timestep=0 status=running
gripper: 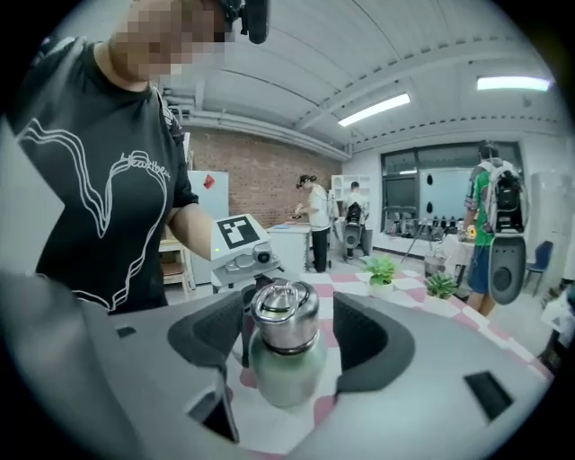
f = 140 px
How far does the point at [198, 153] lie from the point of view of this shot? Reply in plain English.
Looking through the camera, the point at [198, 153] is about 1.84 meters away.
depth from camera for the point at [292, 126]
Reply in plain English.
Relative to the camera, the point at [292, 126] sits at a depth of 2.56 meters.
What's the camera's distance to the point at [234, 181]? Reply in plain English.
The z-distance from the camera to the point at [234, 181] is 2.23 meters.
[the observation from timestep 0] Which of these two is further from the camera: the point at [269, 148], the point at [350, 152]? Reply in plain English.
Of the point at [269, 148] and the point at [350, 152], the one with the larger depth is the point at [350, 152].
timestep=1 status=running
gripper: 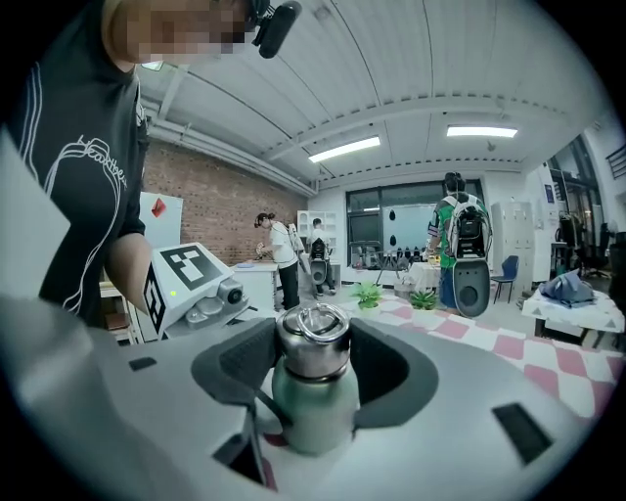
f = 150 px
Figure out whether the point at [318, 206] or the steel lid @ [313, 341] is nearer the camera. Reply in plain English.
Between the steel lid @ [313, 341] and the point at [318, 206], the lens is nearest to the steel lid @ [313, 341].
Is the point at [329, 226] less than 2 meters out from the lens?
No
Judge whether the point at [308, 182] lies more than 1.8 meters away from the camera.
Yes
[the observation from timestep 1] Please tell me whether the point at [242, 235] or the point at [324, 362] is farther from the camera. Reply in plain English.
Comparing the point at [242, 235] with the point at [324, 362], the object at greater depth is the point at [242, 235].
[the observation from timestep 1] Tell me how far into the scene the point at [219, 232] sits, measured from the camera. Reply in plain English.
Judging by eye, the point at [219, 232] is 2.16 meters from the camera.
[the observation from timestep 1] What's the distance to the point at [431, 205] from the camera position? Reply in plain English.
Seen from the camera, the point at [431, 205] lies at a depth of 2.86 meters.
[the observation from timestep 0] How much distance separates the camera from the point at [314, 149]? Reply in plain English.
The photo places the point at [314, 149] at a depth of 2.95 meters.
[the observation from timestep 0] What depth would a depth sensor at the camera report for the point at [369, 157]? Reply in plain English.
The photo places the point at [369, 157] at a depth of 3.05 meters.
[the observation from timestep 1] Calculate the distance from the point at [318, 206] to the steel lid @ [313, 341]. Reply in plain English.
The segment joining the point at [318, 206] and the steel lid @ [313, 341] has a length of 4.27 meters.
